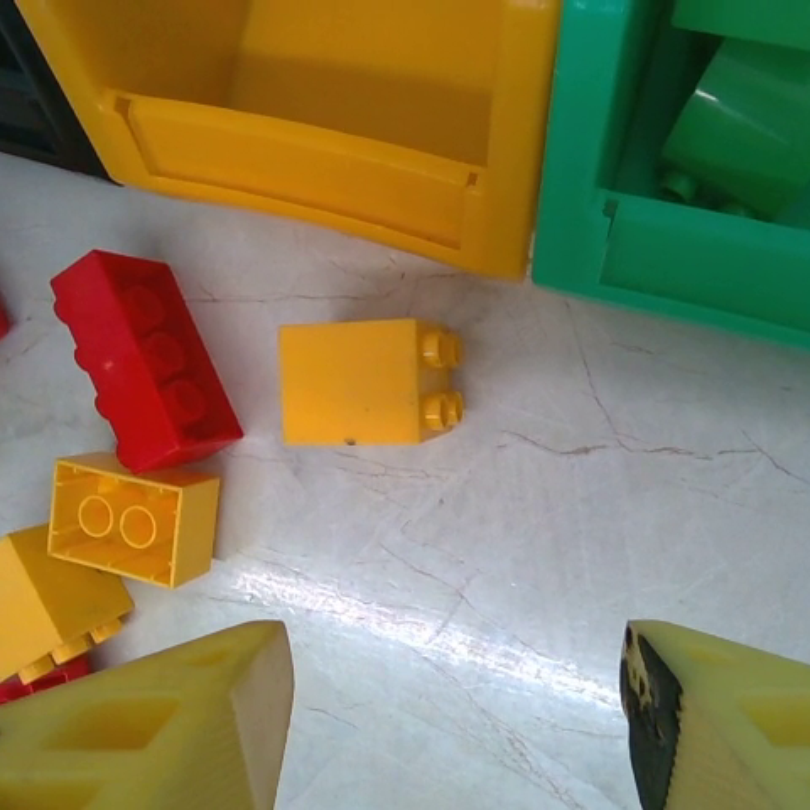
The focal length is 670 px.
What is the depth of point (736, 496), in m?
0.18
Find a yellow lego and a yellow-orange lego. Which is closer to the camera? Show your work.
Yellow lego: at (368, 380), depth ≈ 16.8 cm
Yellow-orange lego: at (34, 608), depth ≈ 20.2 cm
Depths: 16.8 < 20.2
Answer: yellow lego
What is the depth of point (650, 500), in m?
0.18
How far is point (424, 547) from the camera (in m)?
0.20
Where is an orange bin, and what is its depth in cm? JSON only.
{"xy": [375, 118], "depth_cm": 19.1}
